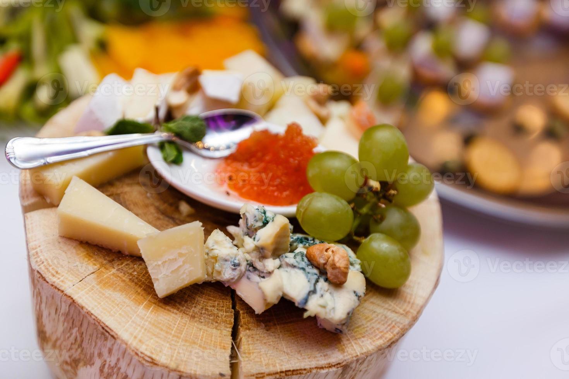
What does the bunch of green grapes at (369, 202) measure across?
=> Around 6.4 cm
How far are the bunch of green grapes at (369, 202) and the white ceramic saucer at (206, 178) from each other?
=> Around 8.7 cm
